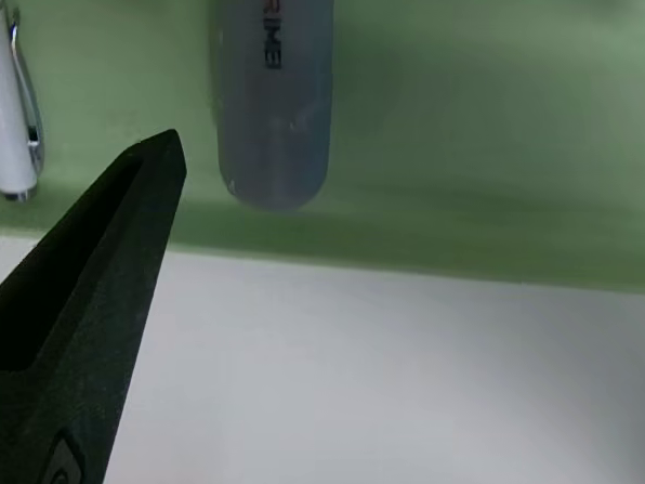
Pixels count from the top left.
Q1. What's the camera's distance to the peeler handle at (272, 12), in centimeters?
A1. That's 12.5 cm.

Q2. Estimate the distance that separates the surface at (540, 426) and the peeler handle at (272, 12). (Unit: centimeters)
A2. It comes to 17.4 cm.

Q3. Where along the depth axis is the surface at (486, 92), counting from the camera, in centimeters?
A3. About 15.3 cm.

